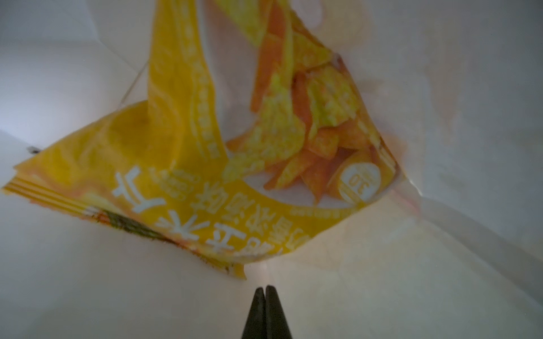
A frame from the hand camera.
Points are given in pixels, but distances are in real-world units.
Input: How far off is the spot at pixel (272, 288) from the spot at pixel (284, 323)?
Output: 20 millimetres.
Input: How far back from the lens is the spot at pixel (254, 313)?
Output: 74 millimetres.
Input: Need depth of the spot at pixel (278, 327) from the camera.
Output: 67 millimetres.
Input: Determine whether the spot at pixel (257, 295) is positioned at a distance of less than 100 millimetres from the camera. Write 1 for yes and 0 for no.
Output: 1
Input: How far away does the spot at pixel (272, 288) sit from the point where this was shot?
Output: 90 millimetres.
